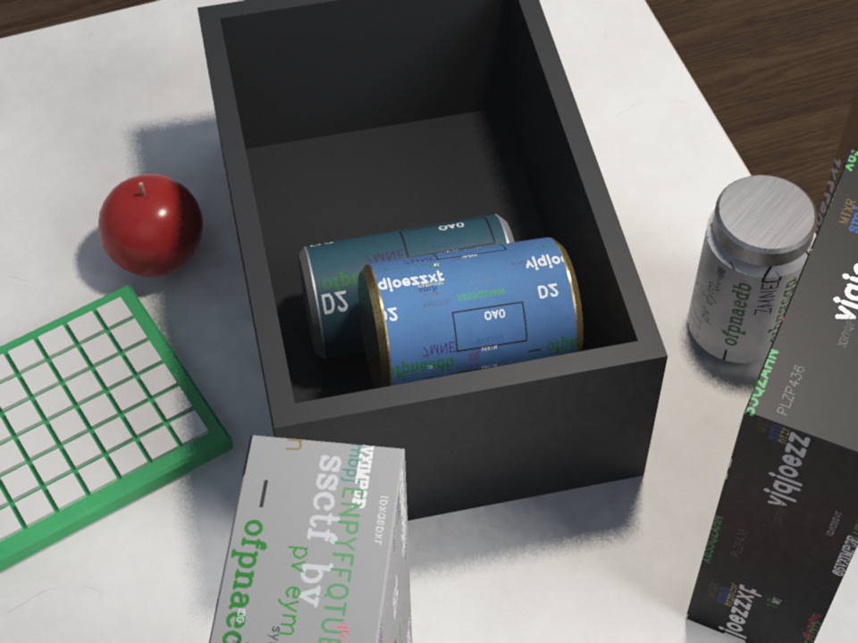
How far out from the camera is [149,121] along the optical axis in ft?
3.50

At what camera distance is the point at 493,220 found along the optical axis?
931 mm

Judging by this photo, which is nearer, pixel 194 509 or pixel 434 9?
pixel 194 509

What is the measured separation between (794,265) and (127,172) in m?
0.43

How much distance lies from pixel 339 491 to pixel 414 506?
29.1 centimetres

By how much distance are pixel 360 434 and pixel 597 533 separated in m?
0.16

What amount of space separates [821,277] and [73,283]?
0.47 meters

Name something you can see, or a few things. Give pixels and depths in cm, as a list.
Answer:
- can [468, 310]: 83.9 cm

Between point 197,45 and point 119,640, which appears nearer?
point 119,640

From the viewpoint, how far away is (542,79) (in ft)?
3.05

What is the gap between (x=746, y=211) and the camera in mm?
877

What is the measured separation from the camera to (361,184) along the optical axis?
1029 mm

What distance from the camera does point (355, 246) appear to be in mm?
919

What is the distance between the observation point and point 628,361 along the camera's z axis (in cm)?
80.8

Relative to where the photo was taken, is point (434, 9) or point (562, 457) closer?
point (562, 457)

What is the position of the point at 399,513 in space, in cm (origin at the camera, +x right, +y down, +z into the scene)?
(-1.1, 7.2, 60.3)

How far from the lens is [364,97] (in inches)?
40.61

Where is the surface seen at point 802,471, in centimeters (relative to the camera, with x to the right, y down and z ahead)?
(16.3, 6.5, 70.3)
